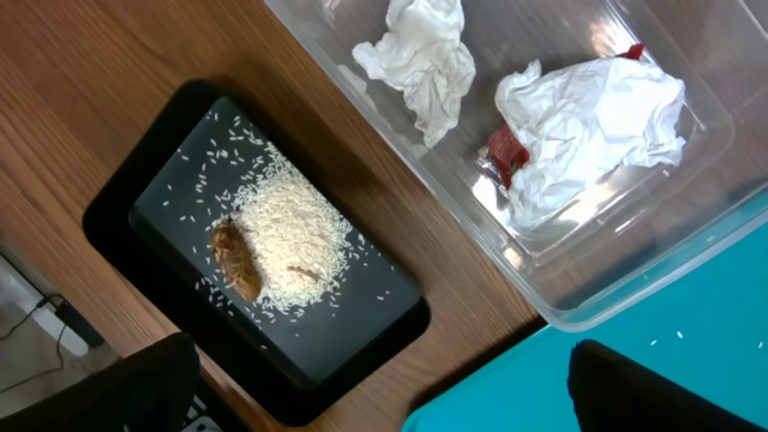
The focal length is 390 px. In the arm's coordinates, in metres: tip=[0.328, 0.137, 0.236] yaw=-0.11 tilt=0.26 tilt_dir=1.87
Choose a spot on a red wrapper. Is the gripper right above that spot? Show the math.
Red wrapper: pixel (507, 150)
Going straight down, the gripper lands at: (415, 196)
Error right in the image: about 0.064 m
Error up in the image: about 0.041 m
Image right, in the arm's axes = (cos(yaw), sin(yaw)) = (cos(-0.11), sin(-0.11)) = (0.994, -0.110)
Image up, in the arm's axes = (-sin(yaw), cos(yaw)) = (0.110, 0.994)
Move = error right * image right + error up * image up = 0.064 * (0.994, -0.110) + 0.041 * (0.110, 0.994) = (0.068, 0.034) m
New position = tip + move = (0.328, 0.137) + (0.068, 0.034) = (0.396, 0.171) m
Distance to move = sqrt(0.068^2 + 0.034^2) = 0.076 m
Lined up (within 0.02 m)? 0.076 >= 0.02, so no
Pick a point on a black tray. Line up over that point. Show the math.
Black tray: pixel (360, 323)
Going straight down, the gripper lands at: (415, 196)
Error right in the image: about -0.049 m
Error up in the image: about -0.120 m
Image right, in the arm's axes = (cos(yaw), sin(yaw)) = (cos(-0.11), sin(-0.11)) = (0.994, -0.110)
Image up, in the arm's axes = (-sin(yaw), cos(yaw)) = (0.110, 0.994)
Move = error right * image right + error up * image up = -0.049 * (0.994, -0.110) + (-0.120) * (0.110, 0.994) = (-0.062, -0.114) m
New position = tip + move = (0.328, 0.137) + (-0.062, -0.114) = (0.266, 0.023) m
Distance to move = sqrt((-0.062)^2 + (-0.114)^2) = 0.130 m
Already lined up (within 0.02 m)? 0.130 >= 0.02, so no
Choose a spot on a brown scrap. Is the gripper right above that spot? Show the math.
Brown scrap: pixel (237, 261)
Going straight down, the gripper lands at: (415, 196)
Error right in the image: about -0.157 m
Error up in the image: about -0.059 m
Image right, in the arm's axes = (cos(yaw), sin(yaw)) = (cos(-0.11), sin(-0.11)) = (0.994, -0.110)
Image up, in the arm's axes = (-sin(yaw), cos(yaw)) = (0.110, 0.994)
Move = error right * image right + error up * image up = -0.157 * (0.994, -0.110) + (-0.059) * (0.110, 0.994) = (-0.163, -0.041) m
New position = tip + move = (0.328, 0.137) + (-0.163, -0.041) = (0.165, 0.096) m
Distance to move = sqrt((-0.163)^2 + (-0.041)^2) = 0.168 m
Lined up (within 0.02 m)? 0.168 >= 0.02, so no
